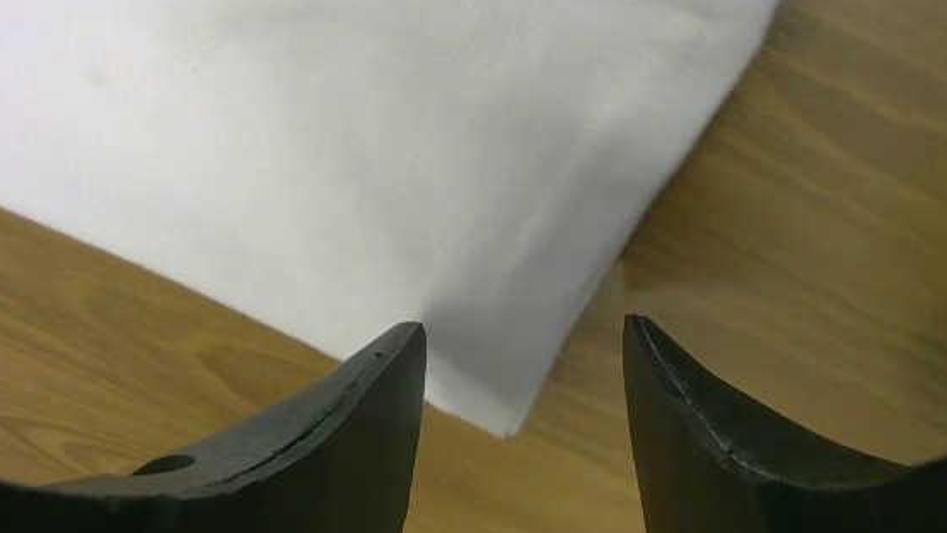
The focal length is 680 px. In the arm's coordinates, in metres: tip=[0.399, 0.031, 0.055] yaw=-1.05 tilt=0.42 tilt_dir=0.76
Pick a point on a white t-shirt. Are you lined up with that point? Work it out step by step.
White t-shirt: at (338, 87)
Going straight down, the gripper lands at: (533, 288)
Error right in the picture ~ -0.041 m
Error up in the picture ~ 0.049 m
Picture right, in the arm's axes = (cos(yaw), sin(yaw)) = (cos(-1.05), sin(-1.05)) = (0.498, -0.867)
Picture up, in the arm's axes = (-sin(yaw), cos(yaw)) = (0.867, 0.498)
Move = error right * picture right + error up * picture up = -0.041 * (0.498, -0.867) + 0.049 * (0.867, 0.498) = (0.022, 0.060) m
Goal = tip + move = (0.399, 0.031) + (0.022, 0.060) = (0.421, 0.091) m
Length of the move = sqrt(0.022**2 + 0.060**2) = 0.064 m
Lined up (within 0.02 m)? 0.064 >= 0.02, so no
